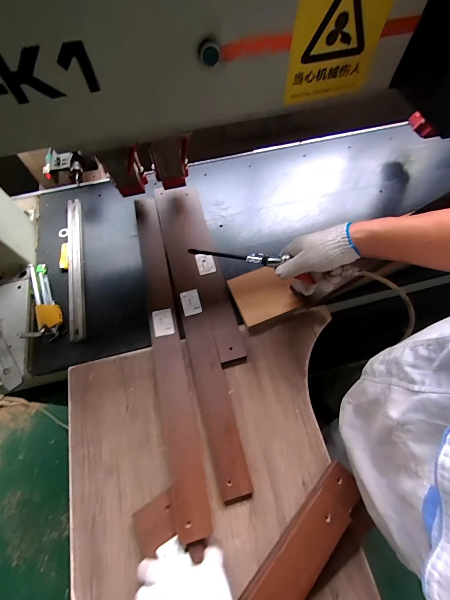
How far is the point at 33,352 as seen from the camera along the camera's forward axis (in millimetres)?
610

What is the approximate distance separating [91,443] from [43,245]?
52.3 centimetres

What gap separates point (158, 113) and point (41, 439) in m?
1.42

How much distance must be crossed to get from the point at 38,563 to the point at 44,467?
1.093 feet

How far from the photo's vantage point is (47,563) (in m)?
1.07

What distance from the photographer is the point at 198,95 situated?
17.67 inches

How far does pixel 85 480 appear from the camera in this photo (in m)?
0.51

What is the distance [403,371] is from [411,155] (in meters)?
0.77

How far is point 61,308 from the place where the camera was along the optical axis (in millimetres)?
630

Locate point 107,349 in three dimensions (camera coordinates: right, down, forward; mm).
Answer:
(-258, 109, 602)

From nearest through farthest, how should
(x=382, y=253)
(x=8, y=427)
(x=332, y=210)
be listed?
(x=382, y=253) < (x=332, y=210) < (x=8, y=427)

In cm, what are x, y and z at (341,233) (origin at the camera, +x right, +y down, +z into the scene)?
(17.5, -10.0, 41.1)

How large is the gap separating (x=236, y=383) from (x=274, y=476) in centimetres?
17.7

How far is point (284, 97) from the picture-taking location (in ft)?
1.53

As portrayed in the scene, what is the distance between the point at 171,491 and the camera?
18.93 inches

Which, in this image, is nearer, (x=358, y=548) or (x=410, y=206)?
(x=358, y=548)

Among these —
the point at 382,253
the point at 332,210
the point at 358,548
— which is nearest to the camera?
the point at 382,253

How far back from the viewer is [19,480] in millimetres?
1181

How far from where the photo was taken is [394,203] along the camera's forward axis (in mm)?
754

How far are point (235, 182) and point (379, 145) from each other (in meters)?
0.45

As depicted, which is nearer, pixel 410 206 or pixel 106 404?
pixel 106 404

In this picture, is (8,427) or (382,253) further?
(8,427)

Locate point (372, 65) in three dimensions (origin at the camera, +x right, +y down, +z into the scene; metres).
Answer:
(0.235, -0.374, 0.435)
